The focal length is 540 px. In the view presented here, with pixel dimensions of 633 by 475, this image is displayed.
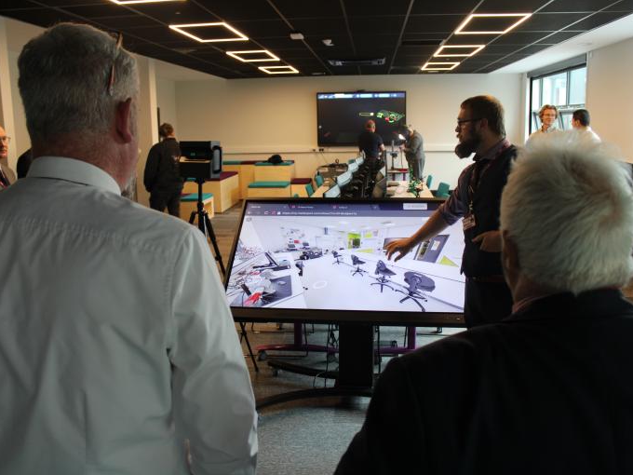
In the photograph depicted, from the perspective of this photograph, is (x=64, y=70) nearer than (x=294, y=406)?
Yes

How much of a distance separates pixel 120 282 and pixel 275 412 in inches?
91.8

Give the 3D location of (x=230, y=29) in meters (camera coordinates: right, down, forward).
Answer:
(-1.10, -2.66, 6.93)

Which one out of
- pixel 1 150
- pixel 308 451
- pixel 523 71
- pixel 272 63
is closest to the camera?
pixel 308 451

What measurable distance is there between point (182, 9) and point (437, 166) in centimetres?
981

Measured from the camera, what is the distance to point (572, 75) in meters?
11.2

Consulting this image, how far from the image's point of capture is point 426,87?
46.2 feet

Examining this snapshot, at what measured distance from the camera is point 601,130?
9.07m

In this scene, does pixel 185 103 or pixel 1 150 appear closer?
pixel 1 150

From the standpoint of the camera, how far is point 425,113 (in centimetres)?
1415

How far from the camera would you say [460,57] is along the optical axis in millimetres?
10484

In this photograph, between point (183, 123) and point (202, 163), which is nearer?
point (202, 163)

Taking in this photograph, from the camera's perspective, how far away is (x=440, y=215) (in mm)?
2528

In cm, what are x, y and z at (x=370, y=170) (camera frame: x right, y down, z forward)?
(54, -67, 549)

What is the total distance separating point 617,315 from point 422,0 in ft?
17.5

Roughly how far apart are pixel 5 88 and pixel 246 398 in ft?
20.7

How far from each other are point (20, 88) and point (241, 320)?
1614 mm

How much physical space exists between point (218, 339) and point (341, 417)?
2.20m

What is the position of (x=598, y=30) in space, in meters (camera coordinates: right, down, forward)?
(3.89, -2.86, 7.55)

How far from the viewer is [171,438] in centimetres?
94

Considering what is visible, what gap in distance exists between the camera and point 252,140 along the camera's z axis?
14579mm

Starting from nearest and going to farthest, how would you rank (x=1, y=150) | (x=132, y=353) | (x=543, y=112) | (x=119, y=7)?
1. (x=132, y=353)
2. (x=1, y=150)
3. (x=119, y=7)
4. (x=543, y=112)

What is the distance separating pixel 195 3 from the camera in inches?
214
